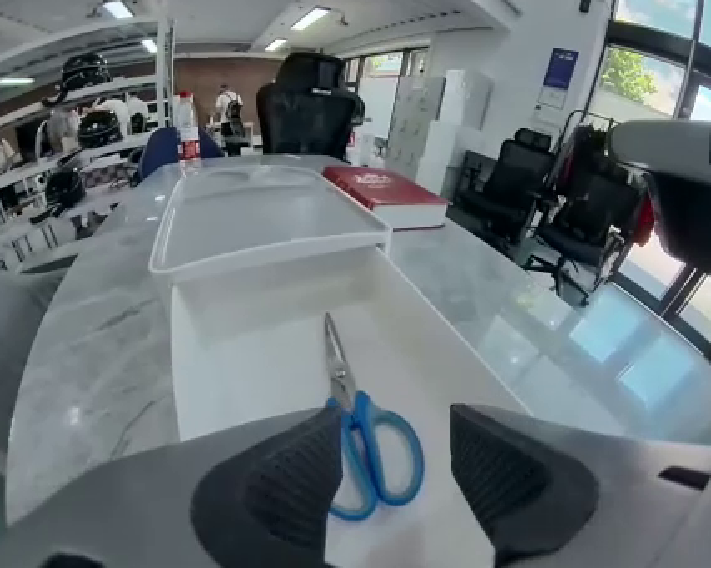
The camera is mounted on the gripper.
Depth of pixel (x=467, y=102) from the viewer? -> 2.39 meters.
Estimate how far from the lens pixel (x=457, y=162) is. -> 2.74 meters.
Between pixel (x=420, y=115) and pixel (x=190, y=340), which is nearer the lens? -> Pixel (x=190, y=340).
